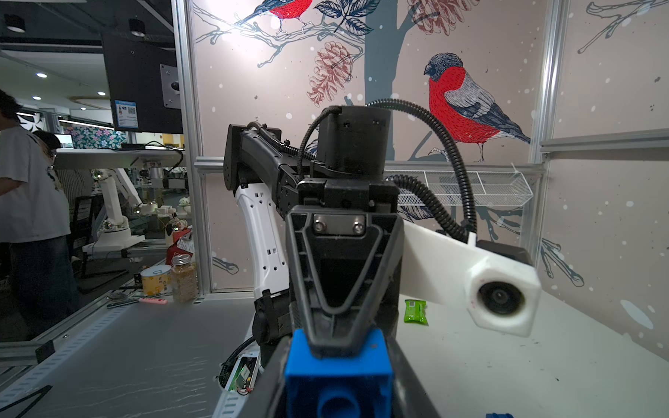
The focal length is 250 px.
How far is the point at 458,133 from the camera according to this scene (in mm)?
749

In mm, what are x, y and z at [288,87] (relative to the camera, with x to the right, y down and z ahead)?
(-126, -312, 686)

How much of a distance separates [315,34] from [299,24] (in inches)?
1.86

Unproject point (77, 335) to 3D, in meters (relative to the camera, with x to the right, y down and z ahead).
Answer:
(-0.575, 0.264, 0.572)

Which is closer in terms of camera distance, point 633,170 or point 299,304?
point 299,304

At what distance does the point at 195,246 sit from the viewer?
720 mm

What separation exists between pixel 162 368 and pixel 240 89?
61.8cm

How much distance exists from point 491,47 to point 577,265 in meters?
0.624

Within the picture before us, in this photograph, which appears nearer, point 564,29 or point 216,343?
point 216,343

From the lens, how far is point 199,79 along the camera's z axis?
0.666 meters

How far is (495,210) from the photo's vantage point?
803mm

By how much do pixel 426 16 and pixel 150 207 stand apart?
48.45 inches

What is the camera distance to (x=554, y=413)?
0.391 metres

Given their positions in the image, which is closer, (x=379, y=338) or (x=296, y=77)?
(x=379, y=338)

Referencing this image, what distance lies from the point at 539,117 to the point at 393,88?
0.459 meters

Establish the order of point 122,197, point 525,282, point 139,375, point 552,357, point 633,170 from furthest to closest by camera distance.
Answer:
point 122,197
point 633,170
point 552,357
point 139,375
point 525,282

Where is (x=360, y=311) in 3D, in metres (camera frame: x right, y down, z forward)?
(0.010, 0.034, 0.091)

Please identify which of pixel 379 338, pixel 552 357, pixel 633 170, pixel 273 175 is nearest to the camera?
pixel 379 338

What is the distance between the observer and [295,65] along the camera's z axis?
0.679 metres

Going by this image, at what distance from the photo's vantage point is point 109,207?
107.2 centimetres

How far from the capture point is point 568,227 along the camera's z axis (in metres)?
0.708

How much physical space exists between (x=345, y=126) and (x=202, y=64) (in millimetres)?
645

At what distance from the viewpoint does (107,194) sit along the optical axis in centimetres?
106.0
